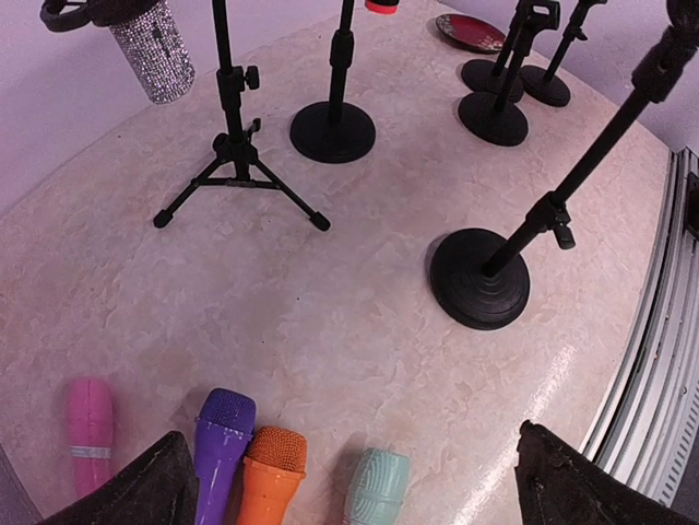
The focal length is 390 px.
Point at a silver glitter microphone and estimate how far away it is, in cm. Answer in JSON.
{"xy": [142, 26], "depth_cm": 17.1}
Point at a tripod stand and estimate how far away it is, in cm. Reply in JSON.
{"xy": [234, 148], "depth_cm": 35.8}
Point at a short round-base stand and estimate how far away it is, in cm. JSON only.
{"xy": [484, 303], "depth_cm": 36.8}
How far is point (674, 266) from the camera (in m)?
0.443
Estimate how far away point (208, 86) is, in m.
0.519
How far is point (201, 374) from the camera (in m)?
0.322
